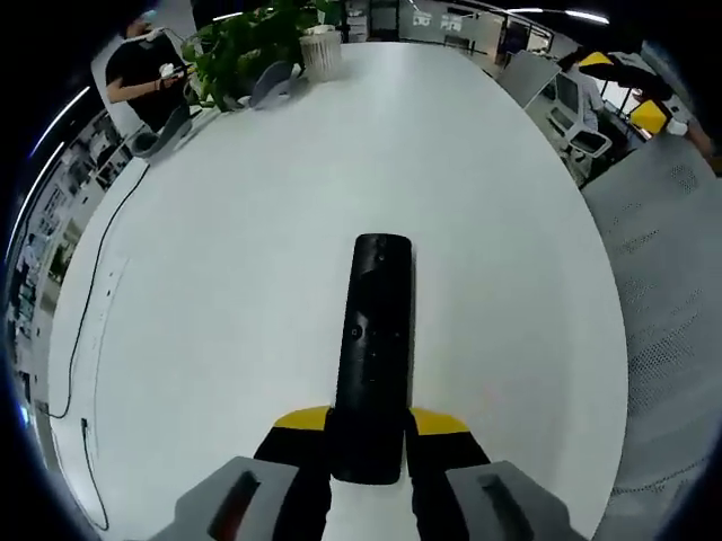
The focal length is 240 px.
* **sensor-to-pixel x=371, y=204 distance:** 0.18m.
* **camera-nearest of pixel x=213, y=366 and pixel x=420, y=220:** Pixel x=213, y=366.
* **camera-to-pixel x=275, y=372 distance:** 0.13m.
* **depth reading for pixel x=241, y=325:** 0.15m.
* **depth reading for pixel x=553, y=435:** 0.11m.
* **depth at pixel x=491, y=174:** 0.20m.
